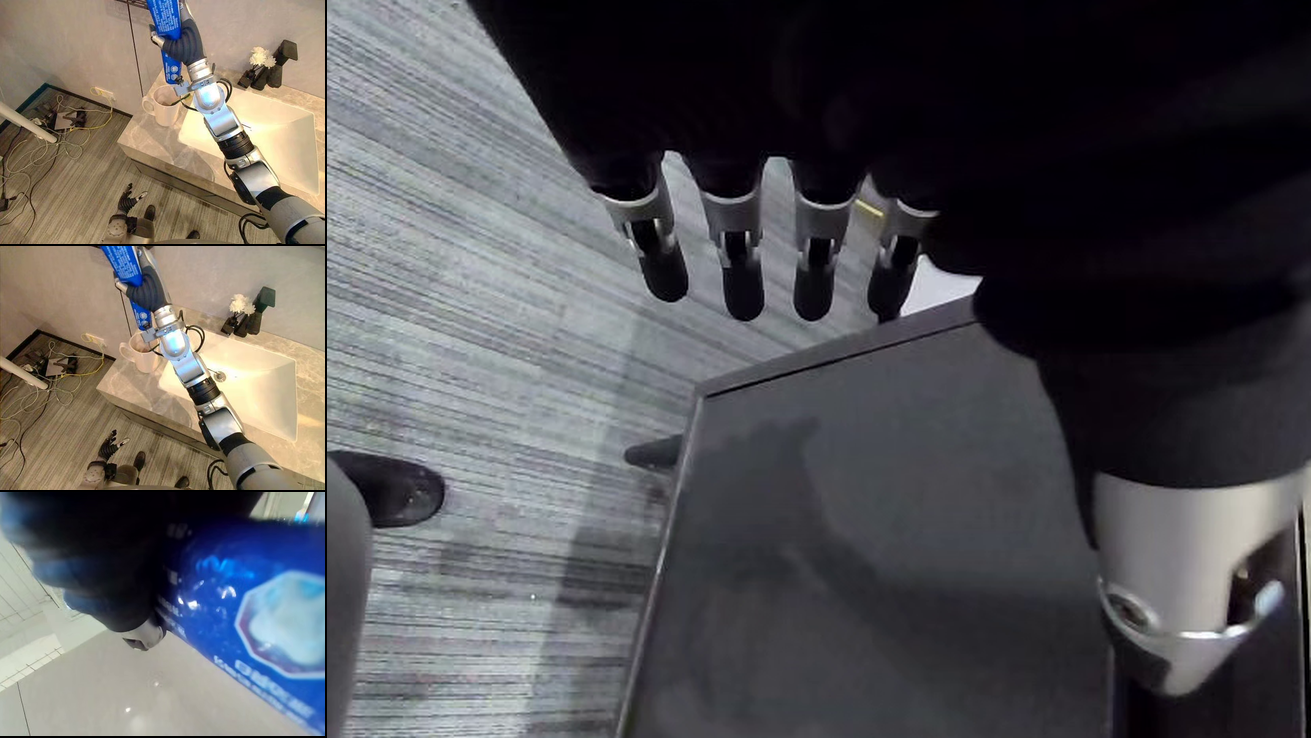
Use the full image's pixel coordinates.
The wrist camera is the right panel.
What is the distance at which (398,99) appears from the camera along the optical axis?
1.747 feet

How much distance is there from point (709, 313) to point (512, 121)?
1.054 ft

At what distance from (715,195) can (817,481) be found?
0.667ft

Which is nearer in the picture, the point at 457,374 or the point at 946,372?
the point at 946,372

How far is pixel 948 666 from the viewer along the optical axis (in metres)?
0.201

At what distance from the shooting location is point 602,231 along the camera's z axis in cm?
63.0

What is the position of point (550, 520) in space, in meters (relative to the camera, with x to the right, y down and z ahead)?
(-0.305, 0.172, 0.549)

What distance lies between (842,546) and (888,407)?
0.084m

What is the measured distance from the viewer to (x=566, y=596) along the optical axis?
1.798 feet

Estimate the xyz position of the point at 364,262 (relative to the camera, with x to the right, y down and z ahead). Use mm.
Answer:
(-455, -107, 492)

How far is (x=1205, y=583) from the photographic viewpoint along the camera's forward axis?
0.234 ft

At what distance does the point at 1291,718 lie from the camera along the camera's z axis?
0.112m

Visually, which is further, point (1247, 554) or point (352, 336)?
point (352, 336)

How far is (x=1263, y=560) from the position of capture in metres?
0.071

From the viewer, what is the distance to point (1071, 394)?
0.069 metres

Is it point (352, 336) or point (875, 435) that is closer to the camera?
point (875, 435)

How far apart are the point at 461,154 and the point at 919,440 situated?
2.036 ft
